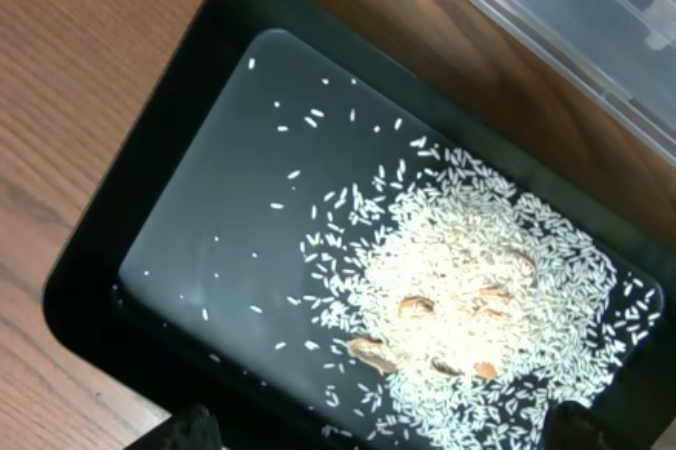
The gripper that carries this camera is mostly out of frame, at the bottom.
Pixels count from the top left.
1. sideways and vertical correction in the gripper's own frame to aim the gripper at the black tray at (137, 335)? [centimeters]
12.5 cm to the left, then 8.1 cm down
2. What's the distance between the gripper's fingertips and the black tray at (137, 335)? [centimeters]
20.7 cm
